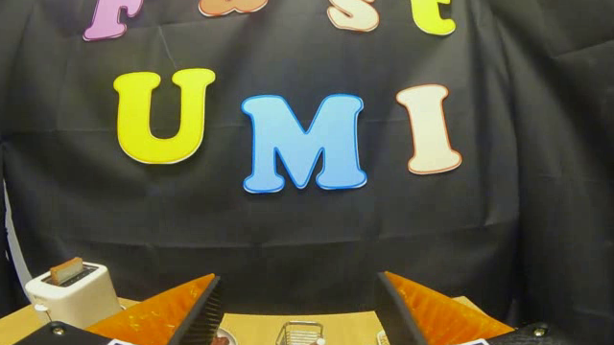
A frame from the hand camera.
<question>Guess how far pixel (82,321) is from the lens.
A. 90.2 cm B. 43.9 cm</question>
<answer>B. 43.9 cm</answer>
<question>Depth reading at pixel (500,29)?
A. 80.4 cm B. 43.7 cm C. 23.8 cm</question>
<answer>A. 80.4 cm</answer>
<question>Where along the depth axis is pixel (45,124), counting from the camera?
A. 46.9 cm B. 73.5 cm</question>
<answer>B. 73.5 cm</answer>
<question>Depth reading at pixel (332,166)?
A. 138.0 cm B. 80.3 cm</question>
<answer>B. 80.3 cm</answer>
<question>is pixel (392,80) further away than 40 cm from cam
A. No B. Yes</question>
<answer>B. Yes</answer>
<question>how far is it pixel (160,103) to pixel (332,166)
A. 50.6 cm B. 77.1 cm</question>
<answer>A. 50.6 cm</answer>
